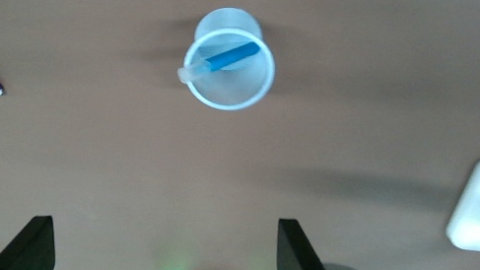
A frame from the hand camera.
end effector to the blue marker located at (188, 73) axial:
23 cm
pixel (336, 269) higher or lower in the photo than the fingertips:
lower
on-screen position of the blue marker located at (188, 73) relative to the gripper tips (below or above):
above
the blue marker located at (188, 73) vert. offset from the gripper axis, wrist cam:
5 cm up
